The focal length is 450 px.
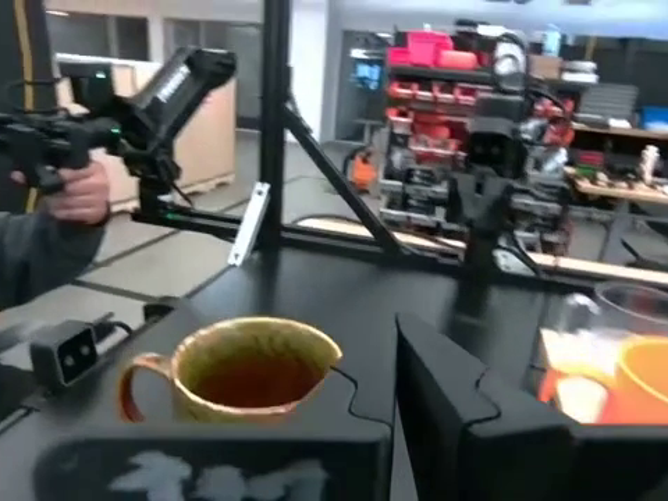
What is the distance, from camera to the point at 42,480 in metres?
0.037

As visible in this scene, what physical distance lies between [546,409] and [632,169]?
302.5 centimetres

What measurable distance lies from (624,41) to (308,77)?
10.050 ft

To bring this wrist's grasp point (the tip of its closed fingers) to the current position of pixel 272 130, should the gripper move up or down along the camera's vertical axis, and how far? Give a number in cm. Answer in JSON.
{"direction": "up", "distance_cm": 21.3}

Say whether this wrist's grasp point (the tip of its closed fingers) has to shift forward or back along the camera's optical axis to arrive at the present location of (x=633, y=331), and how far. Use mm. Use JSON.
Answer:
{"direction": "forward", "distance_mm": 233}

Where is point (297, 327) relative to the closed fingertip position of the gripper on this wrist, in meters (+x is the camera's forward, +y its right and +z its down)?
(0.201, -0.039, 0.034)

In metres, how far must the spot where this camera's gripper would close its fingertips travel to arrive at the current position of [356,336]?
0.417

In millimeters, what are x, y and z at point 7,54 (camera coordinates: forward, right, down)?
(2095, -1490, -893)

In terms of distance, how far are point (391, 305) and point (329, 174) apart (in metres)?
0.258

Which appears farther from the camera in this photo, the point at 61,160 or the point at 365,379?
the point at 61,160

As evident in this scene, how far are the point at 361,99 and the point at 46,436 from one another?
5.026 m

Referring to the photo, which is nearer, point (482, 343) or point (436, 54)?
point (482, 343)

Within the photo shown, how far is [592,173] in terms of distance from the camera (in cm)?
234.3

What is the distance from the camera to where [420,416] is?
0.078 metres

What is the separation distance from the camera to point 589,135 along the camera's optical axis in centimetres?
348.8

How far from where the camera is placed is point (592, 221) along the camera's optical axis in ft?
11.771

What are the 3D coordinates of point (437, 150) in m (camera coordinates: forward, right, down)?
(2.361, 0.548, -0.524)

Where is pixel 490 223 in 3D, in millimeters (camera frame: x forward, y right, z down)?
(488, 172, -30)

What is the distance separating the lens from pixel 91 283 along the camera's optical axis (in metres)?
2.615

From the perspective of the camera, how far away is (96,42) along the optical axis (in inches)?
178.99

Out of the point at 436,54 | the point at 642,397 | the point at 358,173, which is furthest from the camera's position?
the point at 358,173

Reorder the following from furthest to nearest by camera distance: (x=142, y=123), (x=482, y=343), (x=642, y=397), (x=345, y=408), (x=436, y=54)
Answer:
(x=436, y=54) > (x=142, y=123) > (x=482, y=343) > (x=642, y=397) > (x=345, y=408)

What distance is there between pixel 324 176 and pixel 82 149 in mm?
355

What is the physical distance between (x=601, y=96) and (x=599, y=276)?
3508 millimetres

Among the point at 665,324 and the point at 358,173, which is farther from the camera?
the point at 358,173

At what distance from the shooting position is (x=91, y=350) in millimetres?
419

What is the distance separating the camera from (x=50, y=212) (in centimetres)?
69.3
